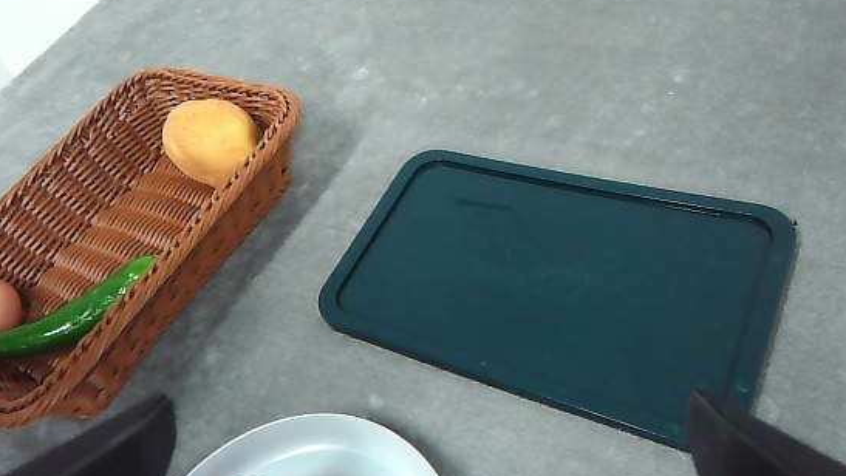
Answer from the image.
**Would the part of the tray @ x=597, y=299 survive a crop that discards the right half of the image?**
no

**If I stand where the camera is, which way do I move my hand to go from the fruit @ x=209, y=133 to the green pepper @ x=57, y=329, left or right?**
left

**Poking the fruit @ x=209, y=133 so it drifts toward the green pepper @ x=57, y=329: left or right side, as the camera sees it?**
right

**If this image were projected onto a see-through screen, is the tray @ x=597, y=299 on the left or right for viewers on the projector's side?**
right

